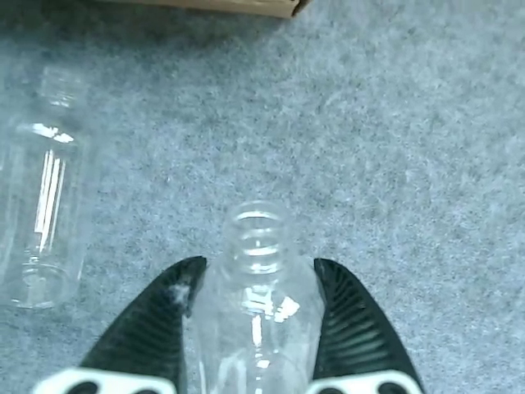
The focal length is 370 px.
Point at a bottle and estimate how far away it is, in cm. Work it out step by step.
Position in the image: (46, 149)
Edges: (47, 66), (47, 307)
Size in pixels = 307 - 66 = 241 px
Real size ≈ 13.4 cm
Distance = focal length × real size / size in pixels = 370 × 13.4 / 241 = 20.6 cm
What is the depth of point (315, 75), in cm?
18.2
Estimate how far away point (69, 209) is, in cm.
19.8
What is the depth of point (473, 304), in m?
0.224
